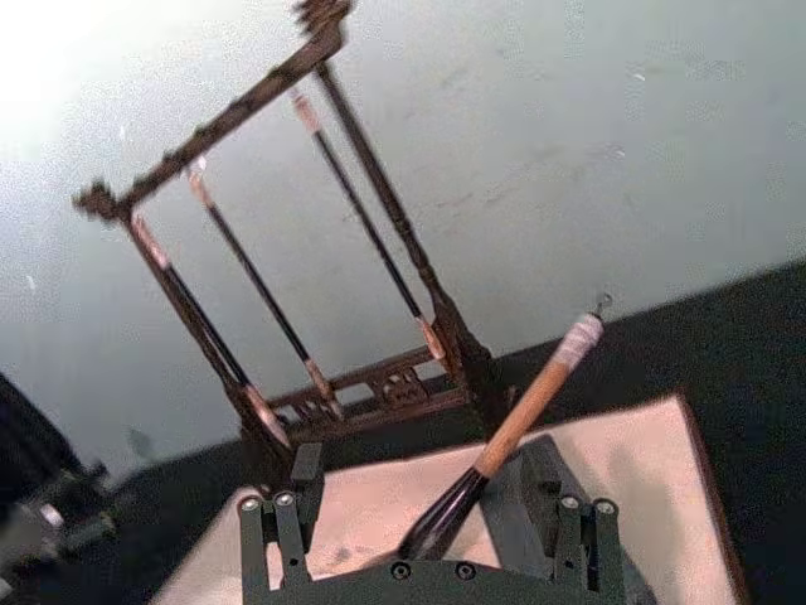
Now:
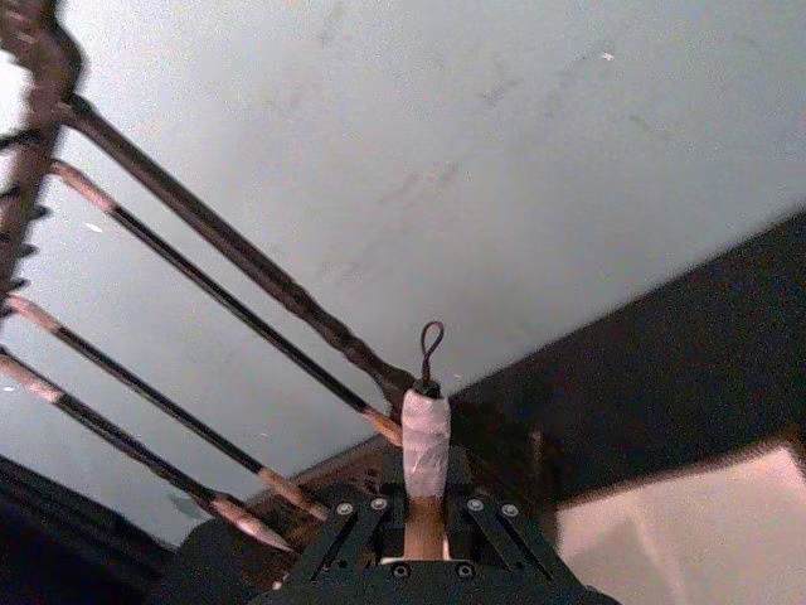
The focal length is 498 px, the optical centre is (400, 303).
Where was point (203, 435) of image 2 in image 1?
[278, 318]
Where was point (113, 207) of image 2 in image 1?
[315, 130]
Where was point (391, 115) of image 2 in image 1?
[469, 147]
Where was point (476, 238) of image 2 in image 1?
[498, 252]
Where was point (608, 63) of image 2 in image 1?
[619, 156]
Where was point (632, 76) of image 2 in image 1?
[632, 169]
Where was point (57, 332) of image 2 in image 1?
[209, 209]
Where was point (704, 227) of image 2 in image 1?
[653, 284]
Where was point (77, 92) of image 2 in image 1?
[329, 60]
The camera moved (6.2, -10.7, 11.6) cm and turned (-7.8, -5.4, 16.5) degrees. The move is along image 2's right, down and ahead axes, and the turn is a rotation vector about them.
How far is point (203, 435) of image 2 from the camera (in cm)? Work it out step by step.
Same point in image 1: (278, 318)
Lens distortion: small
Corrected for the turn = (278, 318) rotated by (7.8, 5.4, -16.5) degrees = (326, 278)
Disparity in y = 278 - 435 = -157 px
Pixels from centre = 278 - 303 = -25 px
Depth = (focal length × move down - pixels from centre × move ahead) / disparity = (498 × (-10.7) - (-25) × 11.6) / (-157) = (-5328.6 - (-290)) / (-157) = -5038.6 / (-157) = 32.1 cm
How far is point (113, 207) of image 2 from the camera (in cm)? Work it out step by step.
Same point in image 1: (315, 130)
Lens distortion: small
Corrected for the turn = (315, 130) rotated by (7.8, 5.4, -16.5) degrees = (302, 81)
Disparity in x = 302 - 113 = 189 px
Pixels from centre = 302 - 400 = -98 px
Depth = (focal length × move right - pixels from centre × move ahead) / disparity = (498 × 6.2 - (-98) × 11.6) / 189 = (3087.6 - (-1136.8)) / 189 = 4224.4 / 189 = 22.4 cm
